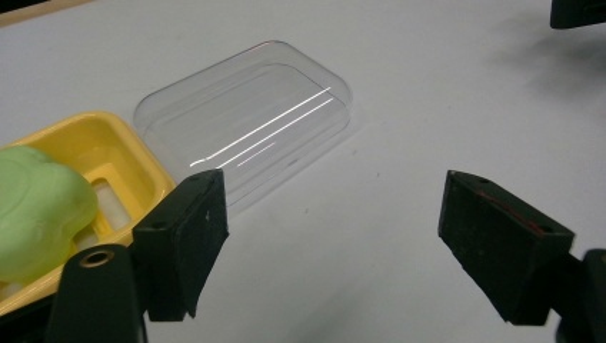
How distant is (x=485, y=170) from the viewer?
30.0 cm

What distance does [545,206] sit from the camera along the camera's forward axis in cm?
27.9

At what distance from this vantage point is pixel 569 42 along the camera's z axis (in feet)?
1.346

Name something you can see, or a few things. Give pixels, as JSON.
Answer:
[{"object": "lid", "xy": [250, 129]}, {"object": "tray", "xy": [107, 143]}]
